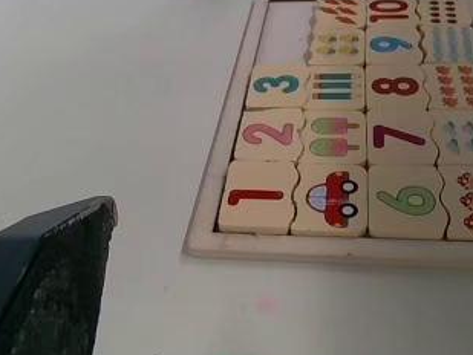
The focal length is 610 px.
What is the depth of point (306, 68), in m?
0.30
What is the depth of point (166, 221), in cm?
23.8
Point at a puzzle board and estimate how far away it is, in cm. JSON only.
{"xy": [369, 144], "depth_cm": 25.5}
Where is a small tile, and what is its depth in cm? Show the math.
Position in the image: (331, 190)
Edge pixels: (294, 199), (366, 201)
Span in the image = sqrt((366 - 294)**2 + (201 - 199)**2) = 72 px
Physical span ~ 2.8 cm
Distance from the camera = focal length * physical span / span in the image = 610 * 2.8 / 72 = 23.7 cm
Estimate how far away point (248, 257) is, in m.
0.22
